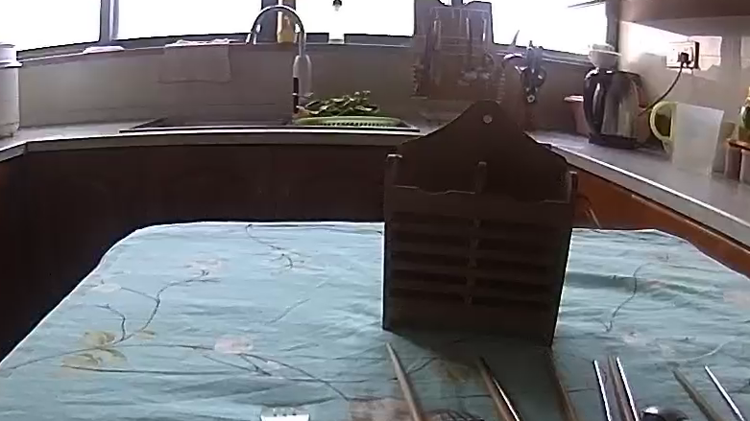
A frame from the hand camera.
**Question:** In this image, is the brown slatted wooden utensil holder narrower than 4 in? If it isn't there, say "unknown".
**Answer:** no

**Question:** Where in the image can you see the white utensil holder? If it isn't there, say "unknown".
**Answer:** unknown

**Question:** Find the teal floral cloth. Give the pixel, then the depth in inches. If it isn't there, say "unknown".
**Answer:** (178, 364), 16 in

